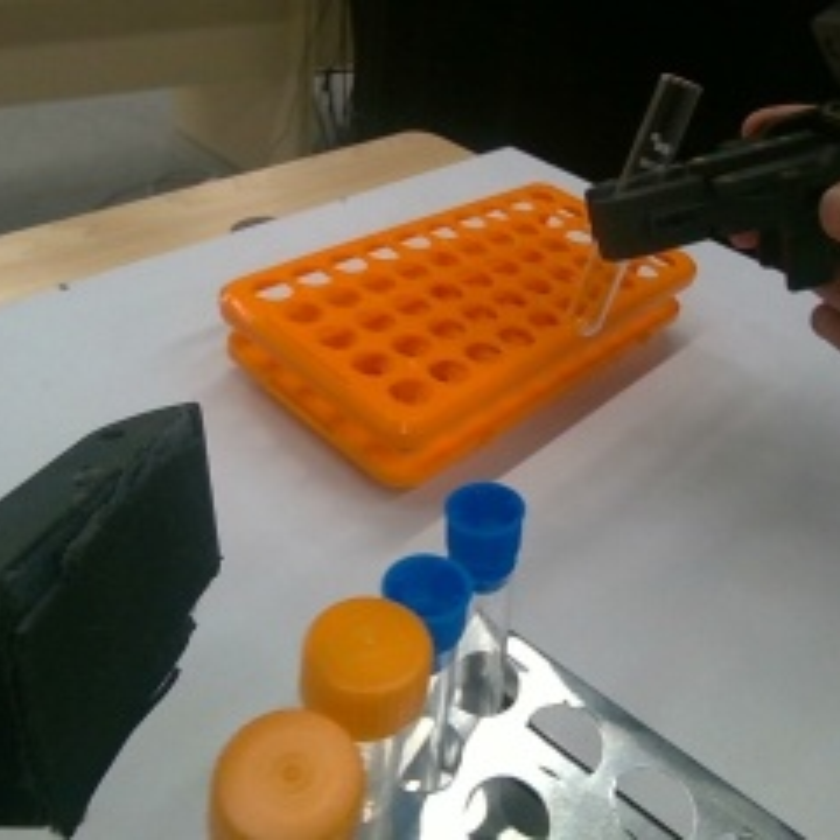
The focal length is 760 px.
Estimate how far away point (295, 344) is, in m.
0.315
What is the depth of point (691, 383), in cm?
43.0
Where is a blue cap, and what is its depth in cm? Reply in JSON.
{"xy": [484, 505], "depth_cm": 15.5}
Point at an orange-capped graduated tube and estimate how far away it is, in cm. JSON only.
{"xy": [288, 768], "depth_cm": 10.3}
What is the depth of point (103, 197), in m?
1.828
